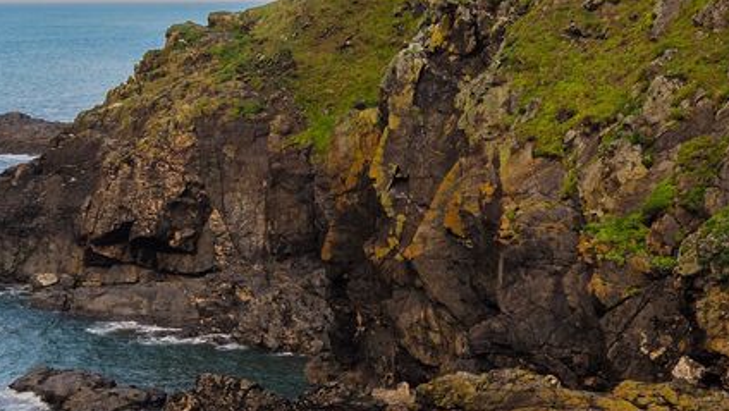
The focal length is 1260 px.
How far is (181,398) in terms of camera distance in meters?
65.1

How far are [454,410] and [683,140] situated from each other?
2061cm

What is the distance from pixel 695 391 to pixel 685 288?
253 inches

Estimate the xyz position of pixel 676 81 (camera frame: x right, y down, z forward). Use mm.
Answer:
(17396, -6878, 69524)

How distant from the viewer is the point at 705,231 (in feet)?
191

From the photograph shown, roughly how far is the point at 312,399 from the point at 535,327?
1306 cm

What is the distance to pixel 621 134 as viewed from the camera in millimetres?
69427

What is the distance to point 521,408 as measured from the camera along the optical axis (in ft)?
180

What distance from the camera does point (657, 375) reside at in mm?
58668

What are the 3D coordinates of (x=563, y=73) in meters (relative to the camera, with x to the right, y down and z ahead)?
(12.27, -8.12, 77.44)

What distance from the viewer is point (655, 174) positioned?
66368mm

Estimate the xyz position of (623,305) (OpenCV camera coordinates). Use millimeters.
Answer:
(12967, 4993, 62046)

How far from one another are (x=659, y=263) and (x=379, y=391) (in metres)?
16.0

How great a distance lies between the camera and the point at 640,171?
6712 centimetres

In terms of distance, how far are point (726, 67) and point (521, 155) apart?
13150 mm

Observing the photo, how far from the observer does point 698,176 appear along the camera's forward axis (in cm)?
6330

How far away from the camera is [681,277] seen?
58363mm
